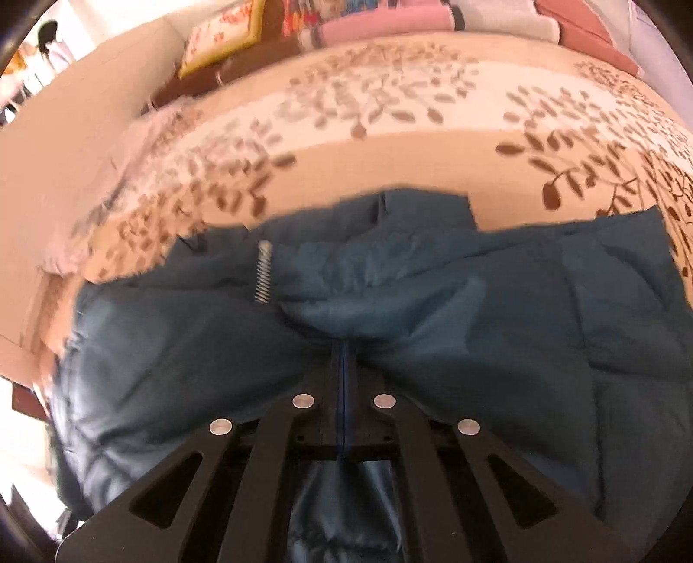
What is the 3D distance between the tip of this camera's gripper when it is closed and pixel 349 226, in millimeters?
82

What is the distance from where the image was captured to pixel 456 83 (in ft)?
0.879

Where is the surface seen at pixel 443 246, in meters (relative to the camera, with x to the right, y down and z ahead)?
(0.049, -0.019, 0.126)

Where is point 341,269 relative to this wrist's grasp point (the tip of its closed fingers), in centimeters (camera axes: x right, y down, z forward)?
(-0.3, -4.4, 0.5)

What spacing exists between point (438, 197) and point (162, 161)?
0.587 metres

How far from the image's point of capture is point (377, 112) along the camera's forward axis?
0.883ft

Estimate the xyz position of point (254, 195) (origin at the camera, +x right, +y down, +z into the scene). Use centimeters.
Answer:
(-9.4, -9.1, 25.6)

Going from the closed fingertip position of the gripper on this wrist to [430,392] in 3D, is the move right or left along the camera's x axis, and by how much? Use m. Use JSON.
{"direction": "right", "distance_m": 0.033}

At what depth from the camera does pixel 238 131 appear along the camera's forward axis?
359mm

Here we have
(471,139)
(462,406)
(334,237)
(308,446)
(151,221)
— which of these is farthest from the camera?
(151,221)

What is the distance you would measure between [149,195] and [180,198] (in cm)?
15.1

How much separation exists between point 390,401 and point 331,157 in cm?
23.9

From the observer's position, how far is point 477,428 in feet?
0.205

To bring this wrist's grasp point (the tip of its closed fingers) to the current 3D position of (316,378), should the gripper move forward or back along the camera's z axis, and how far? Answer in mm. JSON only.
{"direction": "back", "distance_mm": 37}

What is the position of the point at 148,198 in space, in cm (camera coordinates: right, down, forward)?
(-35.5, -15.3, 36.9)

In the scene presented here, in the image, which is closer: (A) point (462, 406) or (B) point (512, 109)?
(A) point (462, 406)

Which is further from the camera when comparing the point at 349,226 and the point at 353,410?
the point at 349,226

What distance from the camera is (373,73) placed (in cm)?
33.5

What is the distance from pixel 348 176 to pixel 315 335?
0.534 feet

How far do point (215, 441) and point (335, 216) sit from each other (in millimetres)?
150

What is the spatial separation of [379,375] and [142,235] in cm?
39.8

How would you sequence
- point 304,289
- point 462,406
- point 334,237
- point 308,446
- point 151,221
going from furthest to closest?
point 151,221 → point 334,237 → point 304,289 → point 462,406 → point 308,446

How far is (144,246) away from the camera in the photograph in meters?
0.296

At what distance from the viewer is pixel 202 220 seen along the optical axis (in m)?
0.269

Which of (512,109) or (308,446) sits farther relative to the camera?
(512,109)

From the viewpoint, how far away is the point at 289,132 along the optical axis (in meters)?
0.303

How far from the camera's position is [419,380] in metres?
0.101
